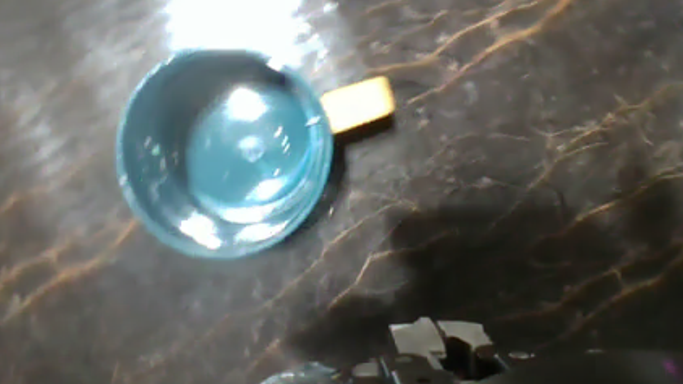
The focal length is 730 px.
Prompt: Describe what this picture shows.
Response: A shiny blue round container, seen from above, sits on a dark veined surface with a small yellow block by its rim and part of a gripper at the bottom edge.

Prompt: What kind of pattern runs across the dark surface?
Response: It has irregular golden-brown veins like those in marble.

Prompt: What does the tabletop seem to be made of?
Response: It looks like dark polished stone or a stone-look laminate.

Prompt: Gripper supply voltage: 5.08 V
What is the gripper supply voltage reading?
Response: The gripper supply voltage is 5.08 V.

Prompt: Give the depth of the point at [622, 321] relative to the camera. (Unit: centimetres) Number only.
Response: 38.5

